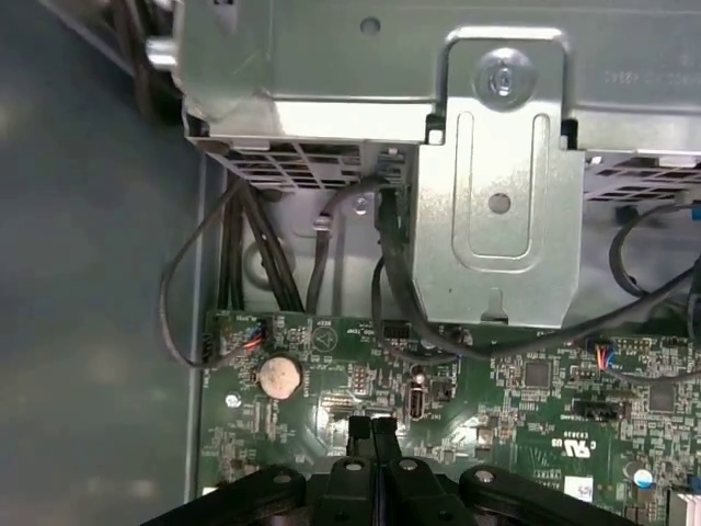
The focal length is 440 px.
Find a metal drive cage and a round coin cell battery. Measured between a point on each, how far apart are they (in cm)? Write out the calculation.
Metal drive cage: at (498, 207), depth ≈ 12.7 cm
Round coin cell battery: at (278, 376), depth ≈ 20.7 cm
Offset in the image plane ≈ 10.4 cm
Depth offset = 20.7 − 12.7 = 8.0 cm
Total distance = √(offset in the image plane² + depth offset²) = √(10.4² + 8.0²) = 13.1 cm
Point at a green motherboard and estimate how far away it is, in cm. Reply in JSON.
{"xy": [525, 416], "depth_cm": 20.6}
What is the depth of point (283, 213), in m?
0.23
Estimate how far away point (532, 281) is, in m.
0.13
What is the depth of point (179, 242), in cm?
18.9
